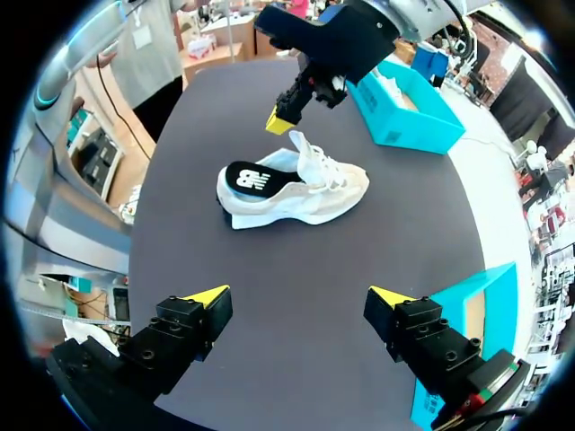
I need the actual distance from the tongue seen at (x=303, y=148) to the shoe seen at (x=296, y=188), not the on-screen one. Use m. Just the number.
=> 0.060
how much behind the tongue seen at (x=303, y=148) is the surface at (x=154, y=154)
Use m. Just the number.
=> 0.148
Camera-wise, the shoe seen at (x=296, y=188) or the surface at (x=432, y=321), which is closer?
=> surface at (x=432, y=321)
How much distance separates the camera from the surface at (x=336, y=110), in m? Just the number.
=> 0.501
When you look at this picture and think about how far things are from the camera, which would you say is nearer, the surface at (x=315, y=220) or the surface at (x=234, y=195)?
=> surface at (x=234, y=195)
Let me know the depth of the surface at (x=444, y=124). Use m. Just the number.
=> 0.357
